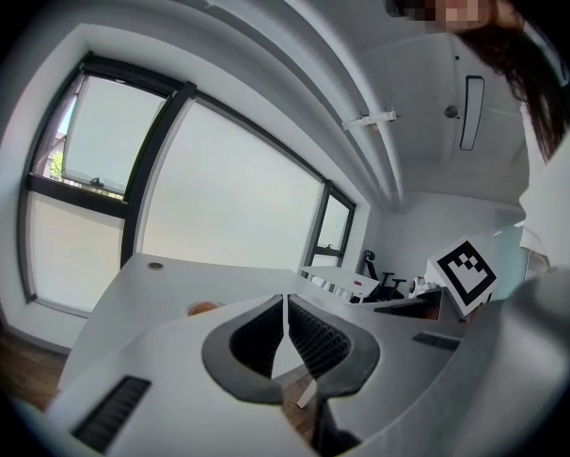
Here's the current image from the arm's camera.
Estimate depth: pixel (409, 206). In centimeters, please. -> Looks like 233 centimeters.
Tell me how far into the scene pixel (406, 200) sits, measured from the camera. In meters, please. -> It's about 2.38 meters away.
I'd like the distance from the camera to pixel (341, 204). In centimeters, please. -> Approximately 207 centimeters.
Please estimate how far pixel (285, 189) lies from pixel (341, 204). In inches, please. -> Estimated: 44 inches.
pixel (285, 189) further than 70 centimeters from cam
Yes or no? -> yes
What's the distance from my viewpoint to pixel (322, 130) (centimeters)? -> I'd say 106 centimeters.
